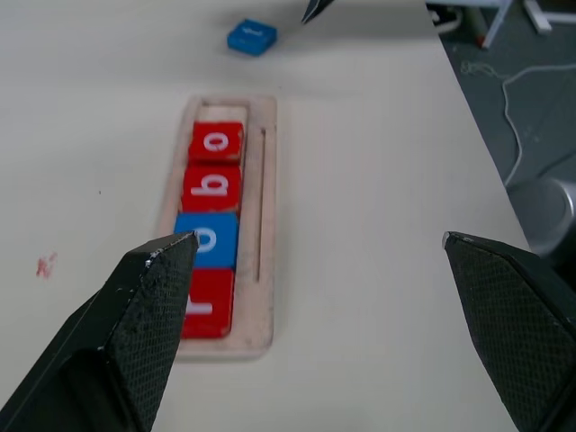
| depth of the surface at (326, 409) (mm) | 142 |
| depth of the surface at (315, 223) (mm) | 191 |
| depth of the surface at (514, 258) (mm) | 74 |
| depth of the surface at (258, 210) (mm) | 190 |
